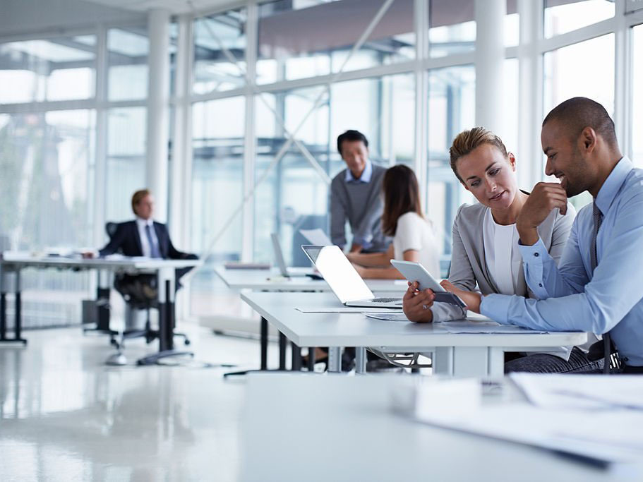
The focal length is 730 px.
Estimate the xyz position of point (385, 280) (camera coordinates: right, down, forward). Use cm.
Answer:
(33, 20, 376)

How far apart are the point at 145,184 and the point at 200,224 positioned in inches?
30.8

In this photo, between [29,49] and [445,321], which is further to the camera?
[29,49]

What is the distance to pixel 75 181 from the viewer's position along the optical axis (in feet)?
26.8

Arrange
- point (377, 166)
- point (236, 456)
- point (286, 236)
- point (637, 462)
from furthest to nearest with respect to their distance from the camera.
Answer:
point (286, 236) > point (377, 166) > point (236, 456) > point (637, 462)

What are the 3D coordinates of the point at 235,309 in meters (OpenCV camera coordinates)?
(-0.92, 0.74, 7.87)

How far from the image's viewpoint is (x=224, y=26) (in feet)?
26.3

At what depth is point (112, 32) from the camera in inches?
329

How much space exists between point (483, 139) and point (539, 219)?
1.46 feet

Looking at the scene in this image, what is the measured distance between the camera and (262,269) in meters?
4.91

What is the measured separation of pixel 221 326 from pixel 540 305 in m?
6.06

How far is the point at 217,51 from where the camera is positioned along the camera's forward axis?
806 centimetres

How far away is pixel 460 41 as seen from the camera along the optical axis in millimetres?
5976

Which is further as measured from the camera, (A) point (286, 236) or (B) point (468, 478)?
(A) point (286, 236)

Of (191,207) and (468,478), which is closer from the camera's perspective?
(468,478)

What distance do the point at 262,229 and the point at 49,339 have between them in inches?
93.0

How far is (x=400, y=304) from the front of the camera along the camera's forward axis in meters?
2.42

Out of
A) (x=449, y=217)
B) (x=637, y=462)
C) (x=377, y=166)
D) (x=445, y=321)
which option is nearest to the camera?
(x=637, y=462)

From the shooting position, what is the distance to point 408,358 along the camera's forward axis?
90.3 inches

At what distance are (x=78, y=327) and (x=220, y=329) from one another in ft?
5.43

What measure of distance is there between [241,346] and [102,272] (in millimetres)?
1953

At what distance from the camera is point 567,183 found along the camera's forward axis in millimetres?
1967

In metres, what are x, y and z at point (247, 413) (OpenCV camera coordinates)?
(-0.08, 0.18, 0.77)
